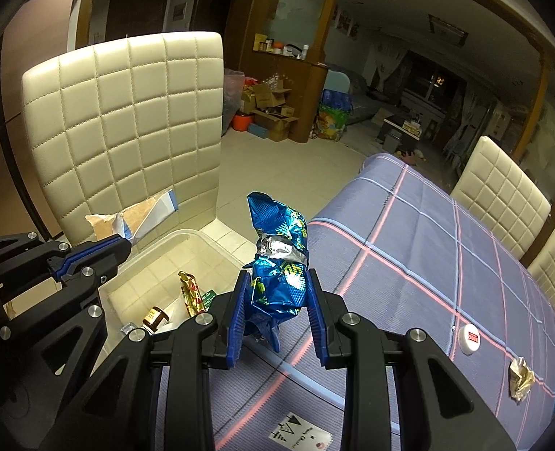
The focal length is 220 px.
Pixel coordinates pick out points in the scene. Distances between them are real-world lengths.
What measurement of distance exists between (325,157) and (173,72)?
2.010 meters

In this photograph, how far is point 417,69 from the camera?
366.8 centimetres

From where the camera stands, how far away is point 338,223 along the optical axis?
0.273 metres

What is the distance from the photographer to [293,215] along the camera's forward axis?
0.135m

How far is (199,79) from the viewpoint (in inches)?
13.45

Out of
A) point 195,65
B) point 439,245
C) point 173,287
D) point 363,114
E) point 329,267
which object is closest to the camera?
point 329,267

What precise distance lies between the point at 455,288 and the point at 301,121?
2.195 m

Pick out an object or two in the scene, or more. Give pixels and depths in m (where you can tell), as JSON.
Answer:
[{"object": "purple plaid cloth", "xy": [441, 253], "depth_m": 0.278}, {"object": "small brown jar", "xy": [155, 316], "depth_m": 0.372}, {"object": "scrap", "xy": [139, 217], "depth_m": 0.154}, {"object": "yellow wrapper", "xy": [190, 293], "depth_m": 0.405}, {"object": "crumpled wrapper", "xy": [519, 378]}, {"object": "bin", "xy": [201, 242], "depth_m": 0.402}]

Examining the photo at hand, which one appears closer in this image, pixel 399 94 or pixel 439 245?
pixel 439 245

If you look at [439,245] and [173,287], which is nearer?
[439,245]

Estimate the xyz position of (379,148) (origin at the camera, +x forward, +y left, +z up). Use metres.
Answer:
(2.799, -1.448, 1.086)

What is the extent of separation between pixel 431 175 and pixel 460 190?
2.907 metres

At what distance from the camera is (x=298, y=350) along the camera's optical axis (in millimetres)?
156

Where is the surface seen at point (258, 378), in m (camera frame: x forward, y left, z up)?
(0.135, 0.014, -0.112)

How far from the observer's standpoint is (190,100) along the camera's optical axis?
0.355 m

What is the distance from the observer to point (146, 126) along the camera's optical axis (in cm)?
31.7

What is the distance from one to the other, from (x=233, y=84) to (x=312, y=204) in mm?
1348

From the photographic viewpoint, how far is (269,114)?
201.3 cm
